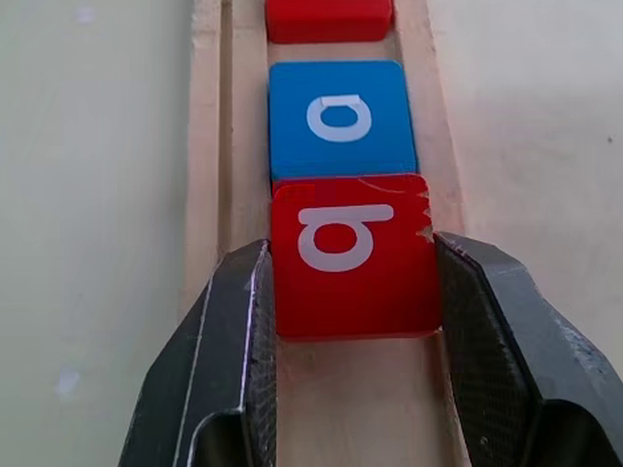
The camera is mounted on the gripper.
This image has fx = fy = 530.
Find the depth of the surface at (428, 47). [inches] Digits only.
=> 5.1
I'd like to know the distance between the surface at (428, 47) and the surface at (605, 228). [inches] Digits only.
=> 2.4
Find the distance between the surface at (605, 228) and the camera. [inches] Digits only.
=> 4.6
Depth estimate for the surface at (310, 138), please. [inches] Digits only.
=> 4.5
Estimate how far from the lens the surface at (502, 272) is. [inches] Digits only.
=> 3.0
Which object, the surface at (138, 5) or the surface at (314, 159), has more distance to the camera?
=> surface at (138, 5)
the depth at the surface at (235, 163), in inches? Digits only.
=> 4.7
